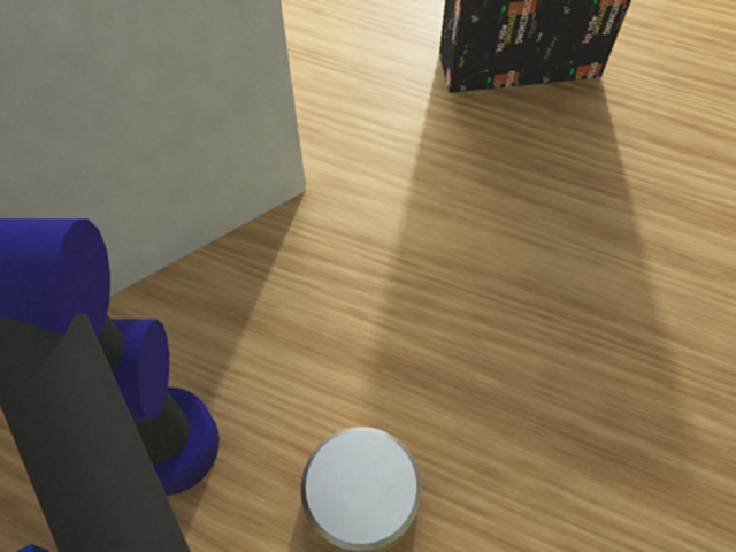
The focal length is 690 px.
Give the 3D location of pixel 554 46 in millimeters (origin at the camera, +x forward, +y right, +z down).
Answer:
(671, 183, -224)

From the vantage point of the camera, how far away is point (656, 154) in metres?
0.667

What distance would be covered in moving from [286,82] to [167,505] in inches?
13.64

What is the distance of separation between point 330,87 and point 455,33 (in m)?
0.142

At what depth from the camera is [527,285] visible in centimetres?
59.5

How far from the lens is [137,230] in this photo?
0.550 meters

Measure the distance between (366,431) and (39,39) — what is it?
325 mm

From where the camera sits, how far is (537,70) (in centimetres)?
69.6

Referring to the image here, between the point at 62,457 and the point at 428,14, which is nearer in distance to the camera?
the point at 62,457

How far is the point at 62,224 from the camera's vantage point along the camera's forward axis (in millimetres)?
281

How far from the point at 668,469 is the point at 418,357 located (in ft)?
0.678

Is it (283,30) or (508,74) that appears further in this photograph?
(508,74)

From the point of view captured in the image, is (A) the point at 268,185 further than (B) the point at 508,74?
No

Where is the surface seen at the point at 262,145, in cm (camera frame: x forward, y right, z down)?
(56.2, -8.6, -10.7)

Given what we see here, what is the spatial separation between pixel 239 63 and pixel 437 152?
246mm

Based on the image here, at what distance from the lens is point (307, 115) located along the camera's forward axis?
2.275 feet

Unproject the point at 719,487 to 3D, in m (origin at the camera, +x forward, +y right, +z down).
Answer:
(0.510, 0.261, 0.157)

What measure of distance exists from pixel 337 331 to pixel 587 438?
8.44 inches

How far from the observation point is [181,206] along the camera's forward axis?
0.559m

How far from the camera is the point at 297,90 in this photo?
2.331 ft

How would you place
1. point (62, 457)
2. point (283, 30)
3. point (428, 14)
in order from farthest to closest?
point (428, 14)
point (283, 30)
point (62, 457)

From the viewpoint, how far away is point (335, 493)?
0.475 m

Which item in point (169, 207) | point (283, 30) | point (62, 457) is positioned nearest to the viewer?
point (62, 457)
